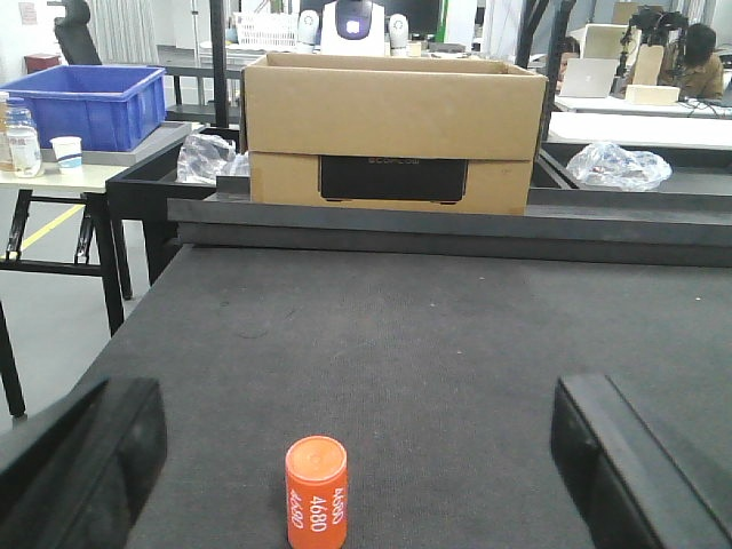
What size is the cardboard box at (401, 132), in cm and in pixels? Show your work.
Actual span ≈ 45.5 cm
Edge pixels: (247, 127), (537, 138)
Span in pixels = sqrt((537 - 247)^2 + (138 - 127)^2) = 290 px
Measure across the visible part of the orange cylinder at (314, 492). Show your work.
Actual span ≈ 4.3 cm
Edge pixels: (287, 492), (347, 492)
Span in pixels = 347 - 287 = 60 px
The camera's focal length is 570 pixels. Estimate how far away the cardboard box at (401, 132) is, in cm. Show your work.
Distance = focal length * actual span / span in pixels = 570 * 45.5 / 290 = 89.4 cm
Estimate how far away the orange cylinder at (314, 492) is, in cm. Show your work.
Distance = focal length * actual span / span in pixels = 570 * 4.3 / 60 = 40.9 cm
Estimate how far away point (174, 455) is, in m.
0.524
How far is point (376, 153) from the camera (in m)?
0.898
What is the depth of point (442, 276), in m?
0.879
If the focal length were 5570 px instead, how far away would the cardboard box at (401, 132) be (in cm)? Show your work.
Distance = focal length * actual span / span in pixels = 5570 * 45.5 / 290 = 873.9 cm
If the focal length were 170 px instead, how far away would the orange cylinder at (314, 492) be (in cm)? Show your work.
Distance = focal length * actual span / span in pixels = 170 * 4.3 / 60 = 12.2 cm
